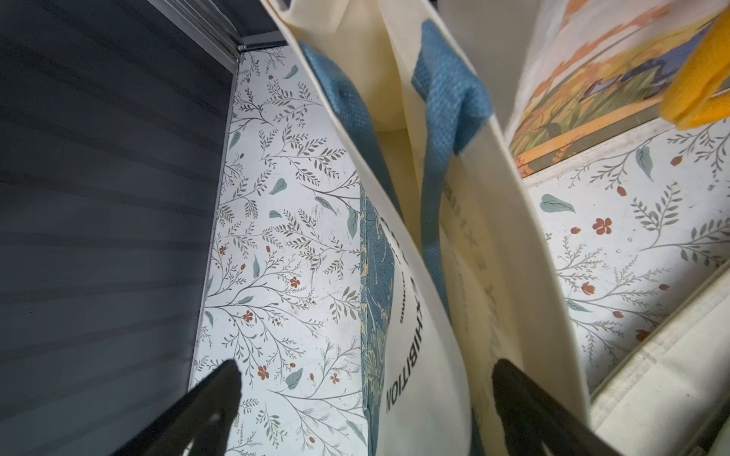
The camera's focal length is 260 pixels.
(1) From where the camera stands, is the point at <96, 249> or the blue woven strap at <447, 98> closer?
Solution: The blue woven strap at <447, 98>, by the look of it.
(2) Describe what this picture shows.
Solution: A close view from a gripper shows a cream paper-like bag with blue straps, with other bags beside it, against a white surface patterned with leafy stems and small red flowers, with a dark ridged panel on the left.
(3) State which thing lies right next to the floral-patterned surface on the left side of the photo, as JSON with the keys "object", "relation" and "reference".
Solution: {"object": "dark ridged panel", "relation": "next to", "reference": "floral-patterned surface"}
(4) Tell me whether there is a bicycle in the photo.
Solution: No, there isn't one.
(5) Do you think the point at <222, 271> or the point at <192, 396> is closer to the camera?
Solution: Going with the point at <192, 396>.
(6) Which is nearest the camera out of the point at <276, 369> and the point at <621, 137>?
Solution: the point at <621, 137>
